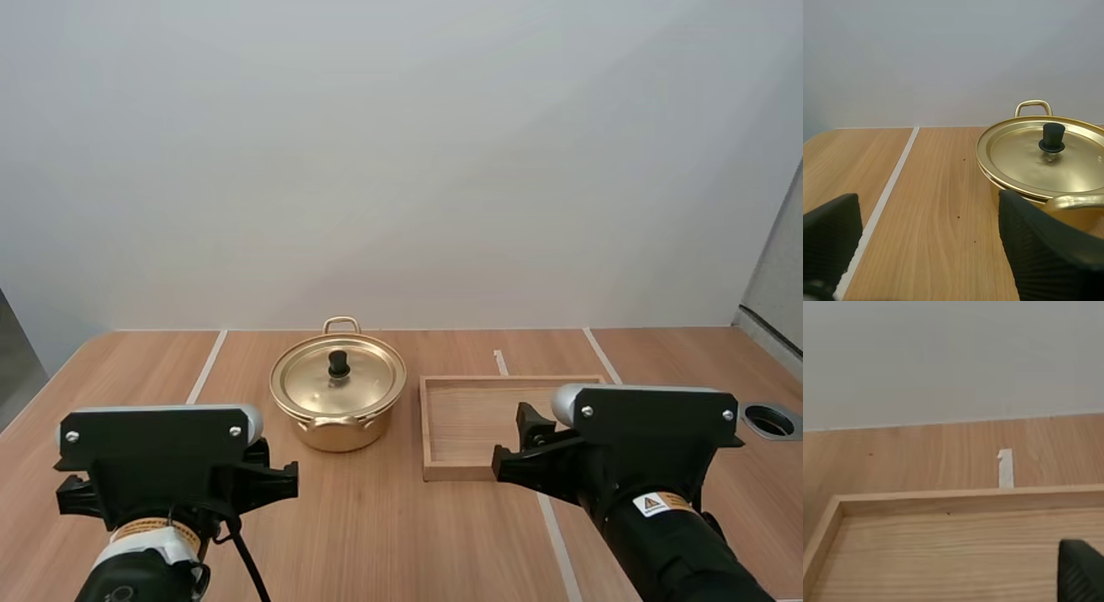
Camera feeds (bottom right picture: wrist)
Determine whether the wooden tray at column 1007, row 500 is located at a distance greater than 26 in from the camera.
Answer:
nope
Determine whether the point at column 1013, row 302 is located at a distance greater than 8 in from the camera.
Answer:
yep
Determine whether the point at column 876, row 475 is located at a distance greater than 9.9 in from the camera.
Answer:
yep
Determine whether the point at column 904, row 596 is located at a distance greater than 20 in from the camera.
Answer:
nope
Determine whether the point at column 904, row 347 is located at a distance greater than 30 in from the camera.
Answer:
nope
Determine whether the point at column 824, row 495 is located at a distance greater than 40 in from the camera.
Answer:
nope
